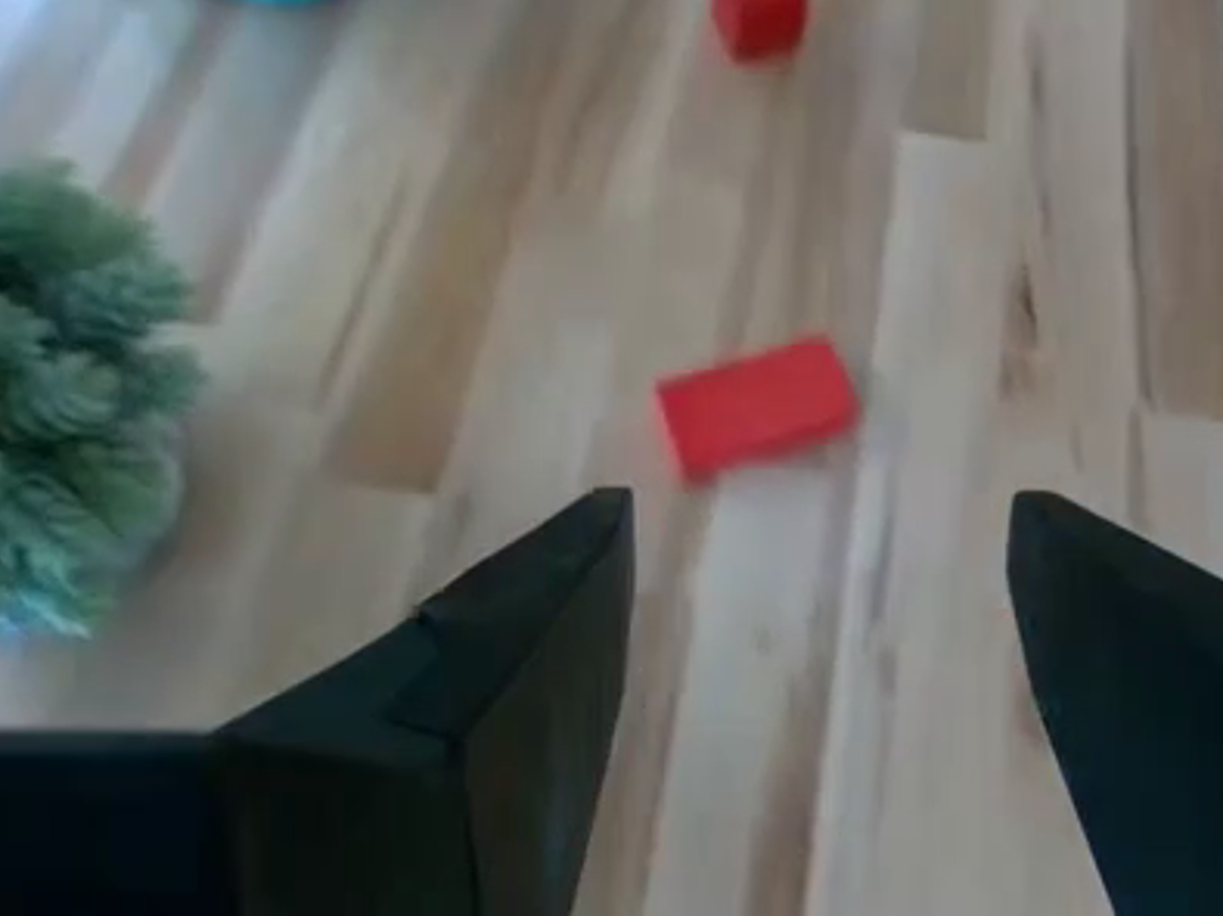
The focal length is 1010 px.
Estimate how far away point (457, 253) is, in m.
0.360
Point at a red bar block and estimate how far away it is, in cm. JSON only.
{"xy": [774, 402], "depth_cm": 32.5}
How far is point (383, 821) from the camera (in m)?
0.049
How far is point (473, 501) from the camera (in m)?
0.321
